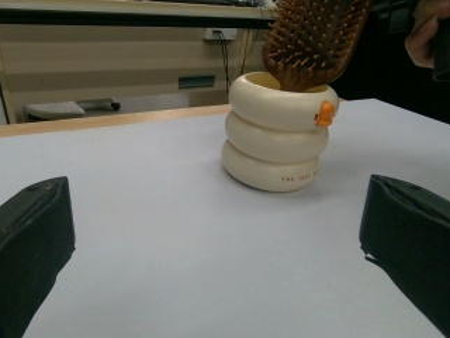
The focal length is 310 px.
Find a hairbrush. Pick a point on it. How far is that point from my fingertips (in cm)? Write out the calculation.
Where the fingertips would meet: pixel (210, 189), depth ≈ 11.4 cm
Hairbrush: pixel (314, 34), depth ≈ 28.1 cm
Forward = object depth - fingertip depth = 28.1 - 11.4 = 16.7 cm
Right of the fingertips ≈ 11.0 cm
Down from the fingertips ≈ -13.2 cm
Total distance = sqrt(forward^2 + right^2 + down^2) = sqrt(16.7^2 + 11.0^2 + (-13.2)^2) = 24.0 cm
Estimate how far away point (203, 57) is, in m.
1.552
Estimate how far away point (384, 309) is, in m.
0.194
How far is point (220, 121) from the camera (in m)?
0.465
